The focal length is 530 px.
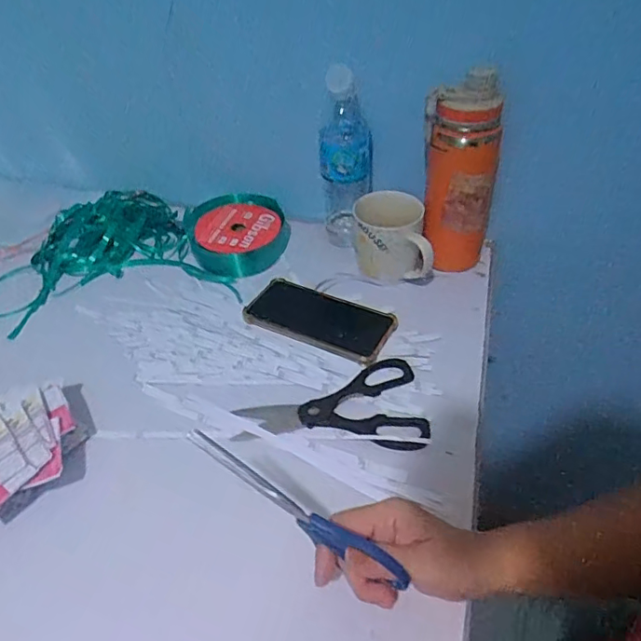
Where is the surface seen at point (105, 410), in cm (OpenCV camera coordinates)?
(-22.1, 9.2, 54.7)

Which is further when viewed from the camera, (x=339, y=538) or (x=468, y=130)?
(x=468, y=130)

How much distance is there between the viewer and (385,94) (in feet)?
1.96

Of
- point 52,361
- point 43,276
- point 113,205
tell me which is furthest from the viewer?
point 113,205

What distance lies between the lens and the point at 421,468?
19.12 inches

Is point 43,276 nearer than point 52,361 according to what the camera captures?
No

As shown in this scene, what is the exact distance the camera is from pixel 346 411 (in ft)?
1.73

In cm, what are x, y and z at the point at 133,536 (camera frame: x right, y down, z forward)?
(-16.2, 18.7, 46.3)

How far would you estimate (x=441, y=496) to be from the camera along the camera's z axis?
0.47m

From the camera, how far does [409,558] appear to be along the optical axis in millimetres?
356

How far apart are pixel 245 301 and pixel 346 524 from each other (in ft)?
1.11

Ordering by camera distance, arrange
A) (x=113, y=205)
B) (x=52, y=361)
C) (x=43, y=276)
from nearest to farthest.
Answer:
(x=52, y=361)
(x=43, y=276)
(x=113, y=205)

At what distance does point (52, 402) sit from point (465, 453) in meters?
0.39

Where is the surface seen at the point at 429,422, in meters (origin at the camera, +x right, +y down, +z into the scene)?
(0.105, 0.099, 0.515)

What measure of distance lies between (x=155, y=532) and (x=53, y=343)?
0.903ft

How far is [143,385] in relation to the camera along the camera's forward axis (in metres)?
0.57

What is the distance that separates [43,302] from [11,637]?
1.272 ft

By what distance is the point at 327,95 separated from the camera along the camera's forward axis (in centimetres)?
61.7

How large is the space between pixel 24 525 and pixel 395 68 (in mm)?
560

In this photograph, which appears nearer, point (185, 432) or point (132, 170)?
point (185, 432)

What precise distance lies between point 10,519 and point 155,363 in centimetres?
19.6

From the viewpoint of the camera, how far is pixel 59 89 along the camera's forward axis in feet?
2.46

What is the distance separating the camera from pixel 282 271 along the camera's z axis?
68.1 cm
